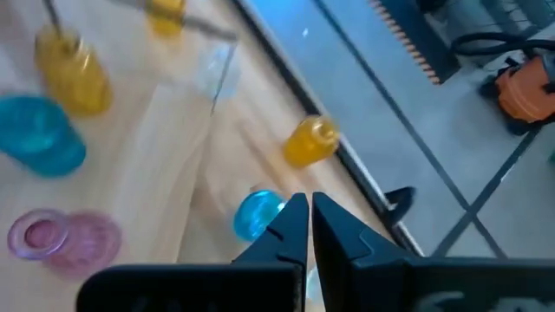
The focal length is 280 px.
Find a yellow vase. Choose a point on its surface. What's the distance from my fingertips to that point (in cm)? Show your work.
Where the fingertips would meet: pixel (310, 204), depth ≈ 10.9 cm
Yellow vase: pixel (66, 60), depth ≈ 28.3 cm
Ahead = object depth − fingertip depth = 28.3 − 10.9 = 17.4 cm
Right of the fingertips ≈ -23.0 cm
Down from the fingertips ≈ -11.6 cm
Straight-line distance = √(ahead² + right² + down²) = √(17.4² + (-23.0)² + (-11.6)²) = 31.1 cm
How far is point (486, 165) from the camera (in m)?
2.120
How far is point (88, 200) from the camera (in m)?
0.336
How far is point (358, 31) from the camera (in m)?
2.061
